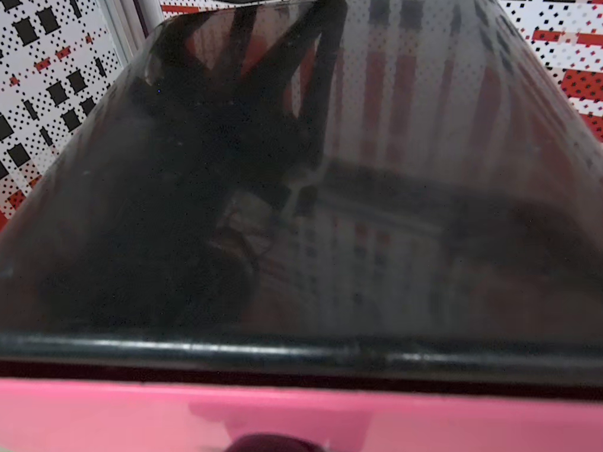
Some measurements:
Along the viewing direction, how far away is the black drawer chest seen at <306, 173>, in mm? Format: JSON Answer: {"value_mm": 113}
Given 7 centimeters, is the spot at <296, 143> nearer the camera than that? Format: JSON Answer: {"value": false}
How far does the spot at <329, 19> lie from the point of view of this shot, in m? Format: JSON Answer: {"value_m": 0.186}
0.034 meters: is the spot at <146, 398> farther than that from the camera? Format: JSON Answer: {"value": true}
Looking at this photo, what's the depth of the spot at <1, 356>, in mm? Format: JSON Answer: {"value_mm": 80}
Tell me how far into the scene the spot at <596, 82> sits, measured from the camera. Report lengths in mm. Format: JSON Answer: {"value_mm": 365}
